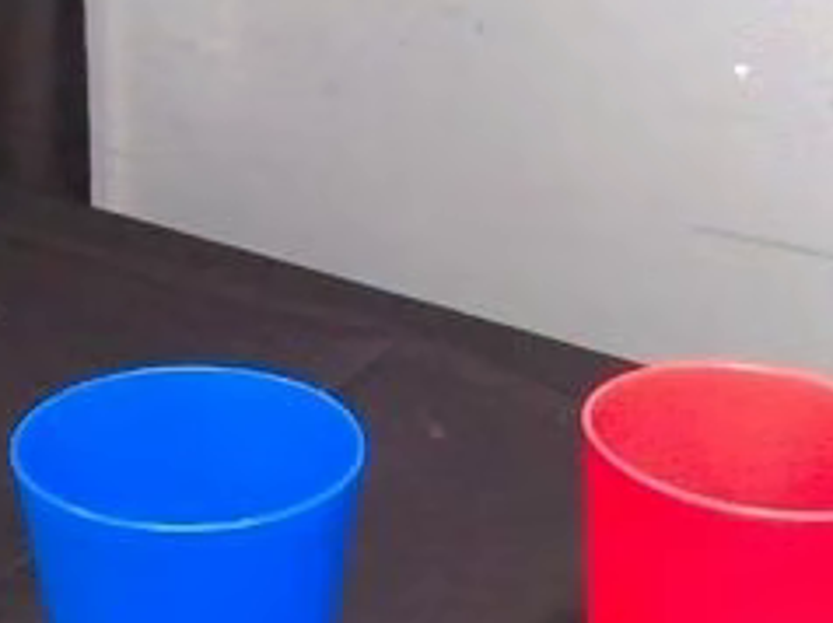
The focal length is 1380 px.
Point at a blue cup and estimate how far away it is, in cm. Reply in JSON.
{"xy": [190, 488], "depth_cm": 28.5}
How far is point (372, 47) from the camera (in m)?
0.846
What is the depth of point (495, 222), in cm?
83.5
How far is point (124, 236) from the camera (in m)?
0.594
